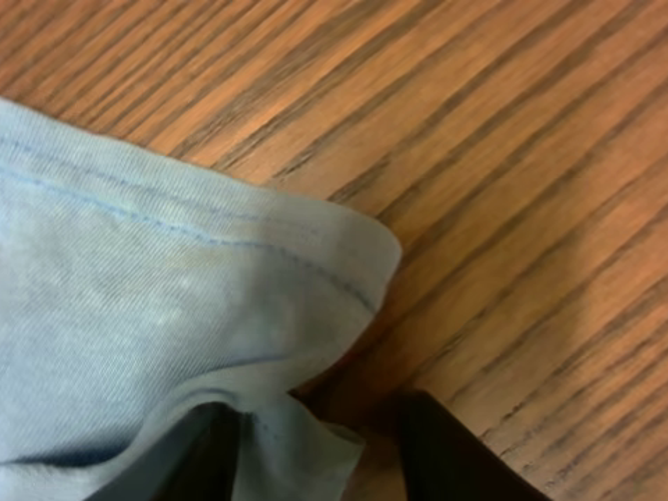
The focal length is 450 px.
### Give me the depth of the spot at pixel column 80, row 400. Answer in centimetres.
It's roughly 9.2 cm from the lens.

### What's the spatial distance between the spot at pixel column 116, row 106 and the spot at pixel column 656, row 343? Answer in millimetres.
Just about 129 mm.

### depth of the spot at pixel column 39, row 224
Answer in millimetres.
About 95 mm from the camera.

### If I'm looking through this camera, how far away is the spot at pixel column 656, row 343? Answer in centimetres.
Looks like 9.7 cm.

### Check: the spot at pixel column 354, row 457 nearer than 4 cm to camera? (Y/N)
N

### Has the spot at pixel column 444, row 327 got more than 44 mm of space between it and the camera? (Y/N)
Y

